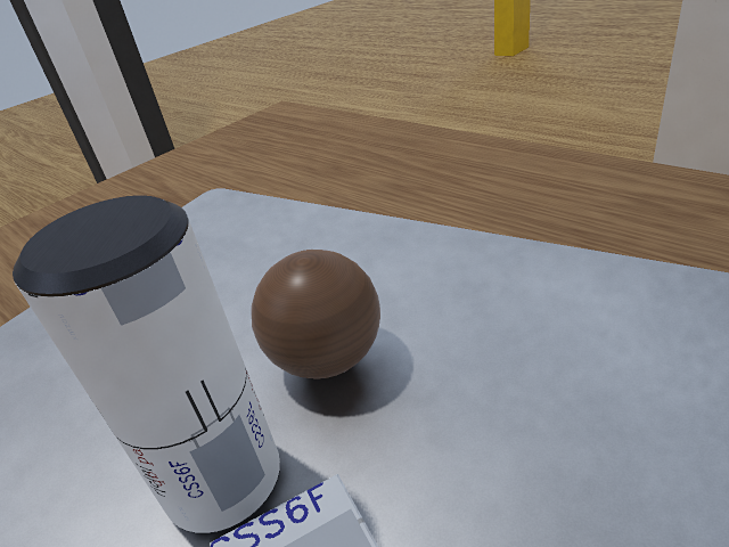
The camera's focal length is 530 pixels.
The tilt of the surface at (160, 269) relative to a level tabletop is 90°.
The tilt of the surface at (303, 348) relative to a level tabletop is 78°.
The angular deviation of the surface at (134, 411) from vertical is 0°.
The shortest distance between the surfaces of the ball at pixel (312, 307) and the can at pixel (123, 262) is 2.4 cm.
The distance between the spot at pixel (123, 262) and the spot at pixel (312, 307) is 10.6 cm.
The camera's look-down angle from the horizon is 35°.
